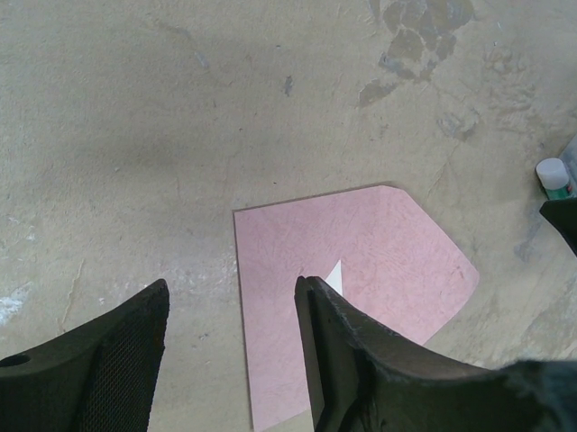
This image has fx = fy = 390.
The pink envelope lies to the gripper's right.
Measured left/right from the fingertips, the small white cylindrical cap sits twenty-eight centimetres to the right.
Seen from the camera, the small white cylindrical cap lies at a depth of thirty-five centimetres.
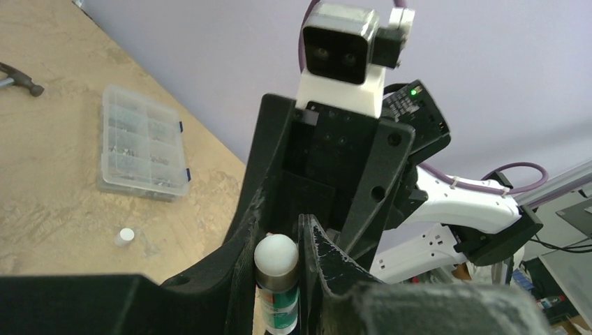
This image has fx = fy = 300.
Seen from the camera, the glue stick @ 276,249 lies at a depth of eleven centimetres.
